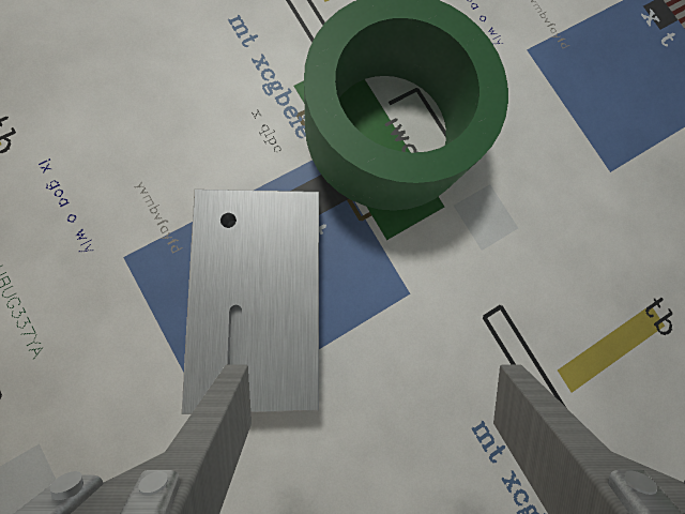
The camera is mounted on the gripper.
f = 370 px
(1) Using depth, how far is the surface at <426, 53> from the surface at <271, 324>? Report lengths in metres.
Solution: 0.18 metres.
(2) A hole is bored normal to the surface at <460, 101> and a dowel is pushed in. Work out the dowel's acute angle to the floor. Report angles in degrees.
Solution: 0 degrees.
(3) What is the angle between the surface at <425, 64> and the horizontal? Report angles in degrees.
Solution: 90 degrees.
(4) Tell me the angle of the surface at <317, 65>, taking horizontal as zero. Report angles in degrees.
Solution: 0 degrees.
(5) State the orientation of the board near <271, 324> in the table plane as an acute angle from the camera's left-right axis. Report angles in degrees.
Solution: 90 degrees.
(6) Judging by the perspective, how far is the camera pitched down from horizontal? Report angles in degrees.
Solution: 80 degrees.
